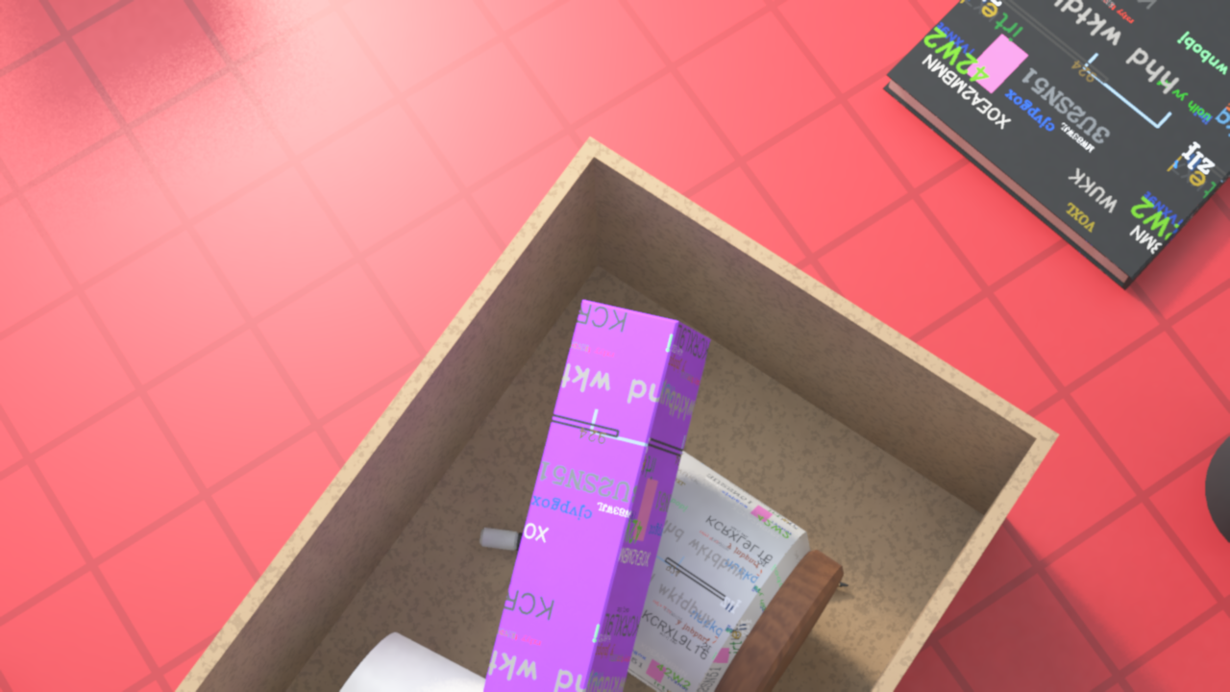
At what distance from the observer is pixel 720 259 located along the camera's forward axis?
2.645 ft

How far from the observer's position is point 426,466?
844 millimetres

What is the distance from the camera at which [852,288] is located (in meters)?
0.906

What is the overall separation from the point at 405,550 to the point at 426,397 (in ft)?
0.359

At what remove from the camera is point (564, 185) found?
79.2 centimetres

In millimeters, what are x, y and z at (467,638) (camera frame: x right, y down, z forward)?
(-58, 115, 860)

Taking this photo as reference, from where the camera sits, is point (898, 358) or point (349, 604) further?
point (349, 604)

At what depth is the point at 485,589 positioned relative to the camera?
0.865m

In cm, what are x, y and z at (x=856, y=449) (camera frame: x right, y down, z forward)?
(9.8, 4.2, 88.2)

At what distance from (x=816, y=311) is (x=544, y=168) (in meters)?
0.179

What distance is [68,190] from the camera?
36.27 inches

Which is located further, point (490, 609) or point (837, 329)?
point (490, 609)

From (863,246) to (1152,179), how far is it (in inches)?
4.83

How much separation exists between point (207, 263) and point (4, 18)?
5.81 inches

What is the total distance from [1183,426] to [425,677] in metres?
0.327

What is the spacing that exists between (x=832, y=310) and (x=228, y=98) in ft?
0.995

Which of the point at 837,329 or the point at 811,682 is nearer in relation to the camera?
the point at 837,329

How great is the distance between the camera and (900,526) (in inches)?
34.35

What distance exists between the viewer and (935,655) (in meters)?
0.860

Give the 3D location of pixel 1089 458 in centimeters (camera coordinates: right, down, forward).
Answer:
(19.2, 4.6, 88.4)

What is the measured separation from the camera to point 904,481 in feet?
2.881
